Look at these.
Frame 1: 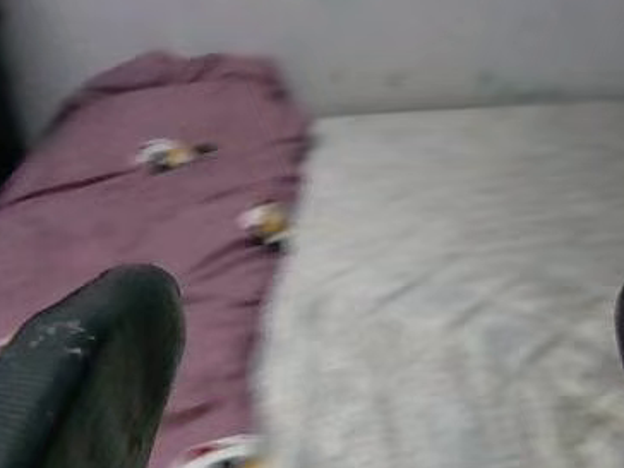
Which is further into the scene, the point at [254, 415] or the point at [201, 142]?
the point at [201, 142]
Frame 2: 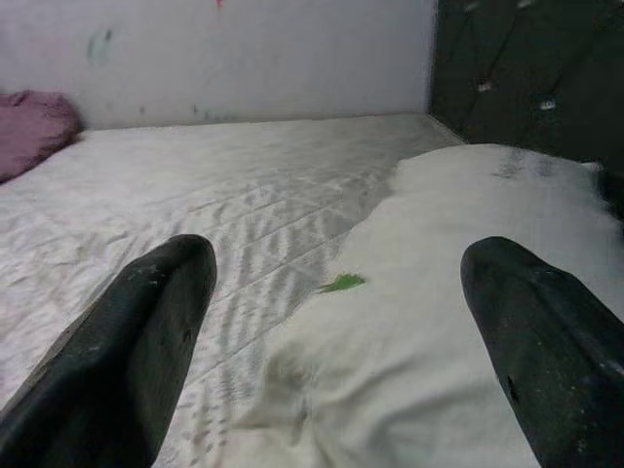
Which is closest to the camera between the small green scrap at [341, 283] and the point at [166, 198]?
the small green scrap at [341, 283]
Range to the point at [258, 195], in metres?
0.878 metres
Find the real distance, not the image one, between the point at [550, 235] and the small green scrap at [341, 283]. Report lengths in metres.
0.208 metres
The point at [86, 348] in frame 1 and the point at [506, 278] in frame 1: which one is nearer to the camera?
the point at [86, 348] in frame 1
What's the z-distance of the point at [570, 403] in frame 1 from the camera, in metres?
0.626 metres
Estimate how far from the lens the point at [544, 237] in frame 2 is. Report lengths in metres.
0.379 metres
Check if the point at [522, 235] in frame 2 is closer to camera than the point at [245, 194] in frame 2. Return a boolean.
true
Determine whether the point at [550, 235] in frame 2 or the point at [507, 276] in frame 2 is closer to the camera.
the point at [507, 276] in frame 2
